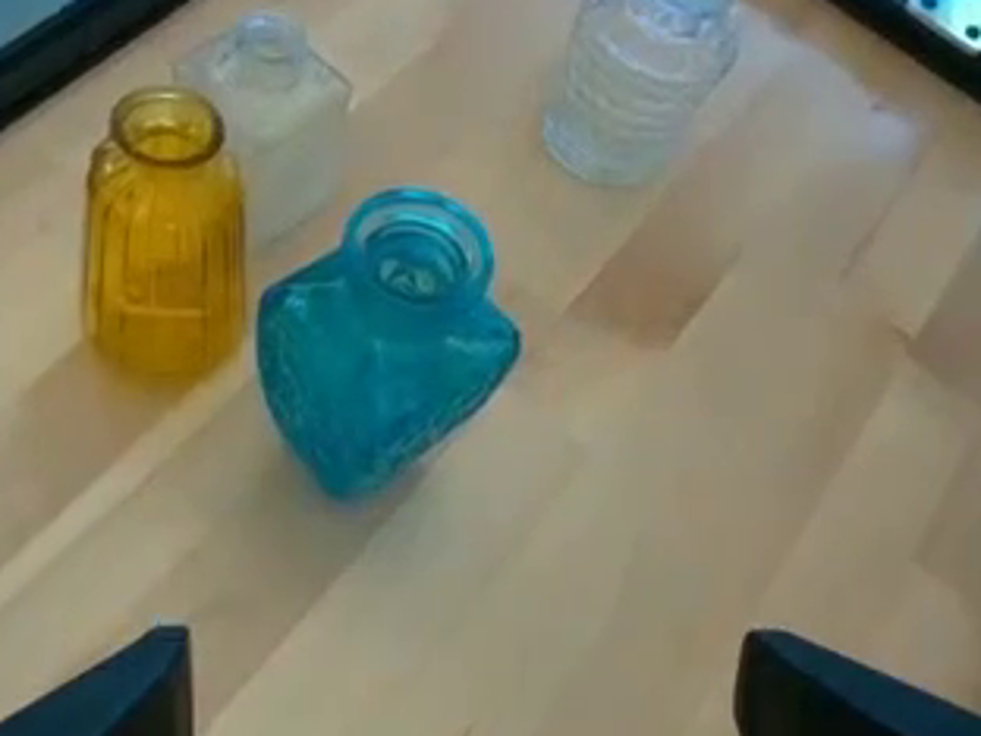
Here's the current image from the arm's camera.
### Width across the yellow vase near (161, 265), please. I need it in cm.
5.5 centimetres.

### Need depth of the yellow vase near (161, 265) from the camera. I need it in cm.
35.7 centimetres.

